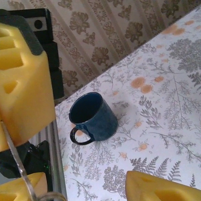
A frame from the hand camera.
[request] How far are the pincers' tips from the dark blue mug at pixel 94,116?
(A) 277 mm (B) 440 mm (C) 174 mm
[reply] A
